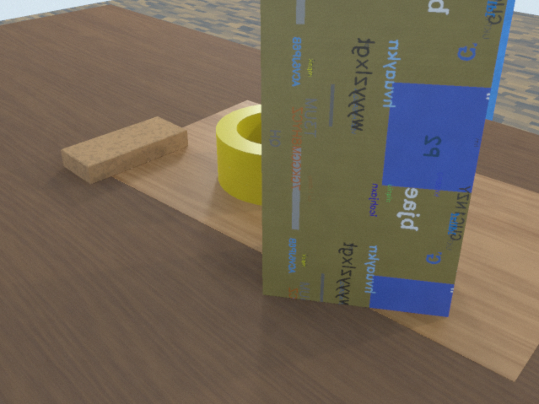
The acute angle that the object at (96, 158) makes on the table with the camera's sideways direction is 45°.
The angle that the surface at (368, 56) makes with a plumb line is 0°.
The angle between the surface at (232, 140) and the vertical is 90°.
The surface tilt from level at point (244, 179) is 90°.
